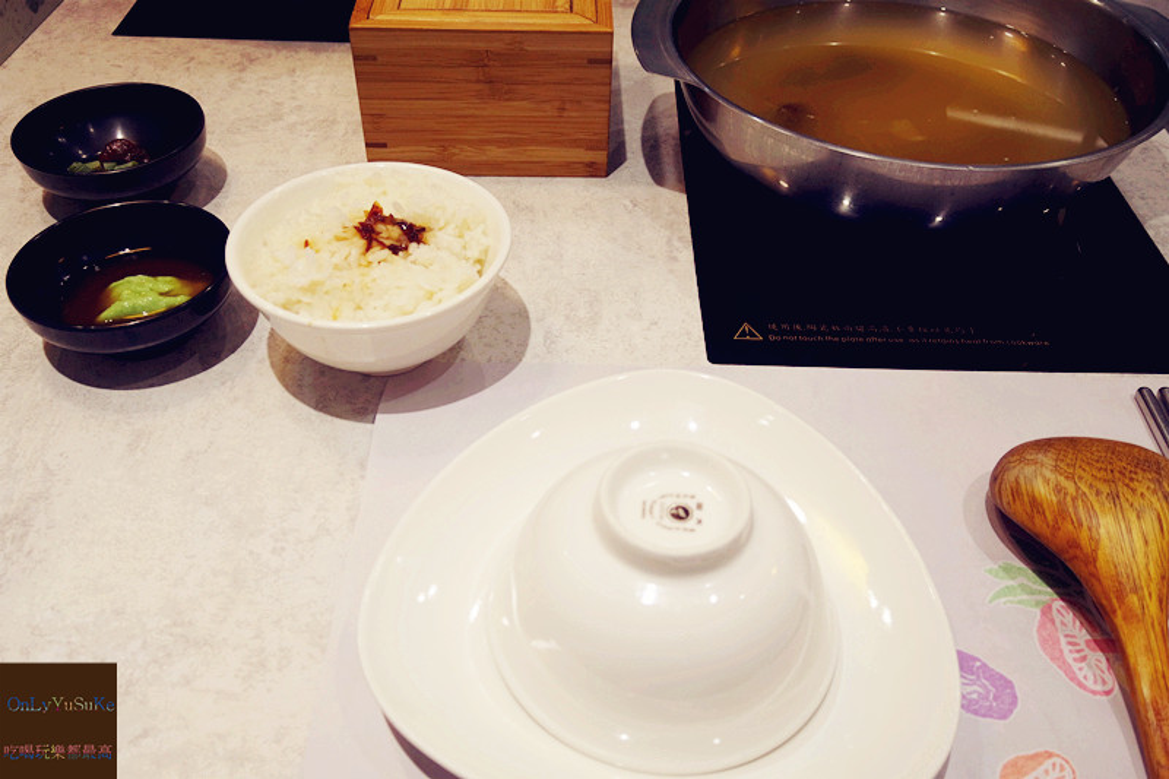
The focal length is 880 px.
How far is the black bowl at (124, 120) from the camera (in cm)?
50.5
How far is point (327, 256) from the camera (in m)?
0.385
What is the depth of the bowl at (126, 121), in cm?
50.5
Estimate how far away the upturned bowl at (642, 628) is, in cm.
28.9
